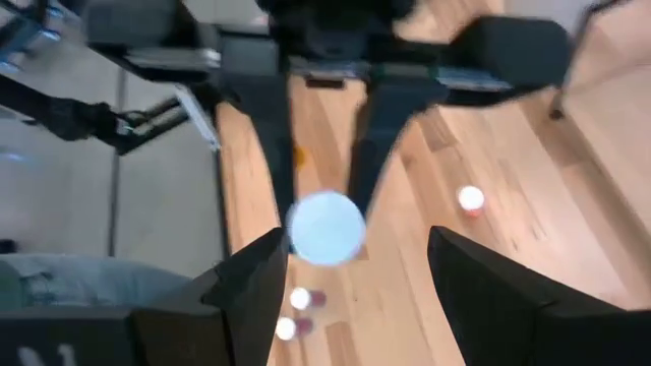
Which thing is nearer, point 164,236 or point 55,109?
point 55,109

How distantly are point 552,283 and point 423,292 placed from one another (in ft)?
1.266

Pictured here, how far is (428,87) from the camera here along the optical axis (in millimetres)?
127

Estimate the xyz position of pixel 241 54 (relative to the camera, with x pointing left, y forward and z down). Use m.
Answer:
(0.034, 0.126, -0.049)

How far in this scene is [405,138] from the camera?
507 mm

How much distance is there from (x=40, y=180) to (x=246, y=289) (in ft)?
9.169

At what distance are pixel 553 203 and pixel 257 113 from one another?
407 mm

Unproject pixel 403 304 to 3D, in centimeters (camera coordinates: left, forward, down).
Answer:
(-9.6, 43.2, 15.9)

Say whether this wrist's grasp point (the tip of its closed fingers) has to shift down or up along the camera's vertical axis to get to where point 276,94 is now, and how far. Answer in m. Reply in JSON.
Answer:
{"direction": "up", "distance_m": 0.053}

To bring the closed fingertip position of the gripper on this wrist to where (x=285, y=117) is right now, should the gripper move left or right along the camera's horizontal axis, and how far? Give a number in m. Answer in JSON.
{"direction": "left", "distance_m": 0.028}

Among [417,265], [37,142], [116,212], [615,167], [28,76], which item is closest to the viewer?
[615,167]

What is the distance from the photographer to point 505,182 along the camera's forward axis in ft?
1.411

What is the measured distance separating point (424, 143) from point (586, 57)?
0.778 ft

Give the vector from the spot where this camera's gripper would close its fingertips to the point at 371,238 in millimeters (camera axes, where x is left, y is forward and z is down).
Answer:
(-50, 369, 61)

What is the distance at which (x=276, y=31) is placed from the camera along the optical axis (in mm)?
130

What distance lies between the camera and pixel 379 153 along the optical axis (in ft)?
0.461

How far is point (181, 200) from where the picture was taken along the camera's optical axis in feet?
5.200

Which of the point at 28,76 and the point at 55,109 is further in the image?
the point at 28,76

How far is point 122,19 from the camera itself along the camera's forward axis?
0.384 ft

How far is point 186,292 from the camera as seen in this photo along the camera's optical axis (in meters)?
0.064

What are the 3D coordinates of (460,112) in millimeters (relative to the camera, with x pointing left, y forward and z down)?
(-192, 485, -105)

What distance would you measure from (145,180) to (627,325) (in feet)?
6.483

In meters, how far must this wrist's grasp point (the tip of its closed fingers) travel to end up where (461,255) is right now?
0.035

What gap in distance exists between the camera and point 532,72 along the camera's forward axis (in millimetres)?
127

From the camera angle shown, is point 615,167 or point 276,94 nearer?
point 276,94

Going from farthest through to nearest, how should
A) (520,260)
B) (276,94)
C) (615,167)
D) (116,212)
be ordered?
(116,212)
(520,260)
(615,167)
(276,94)

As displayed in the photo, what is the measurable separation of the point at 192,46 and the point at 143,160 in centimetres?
192.2
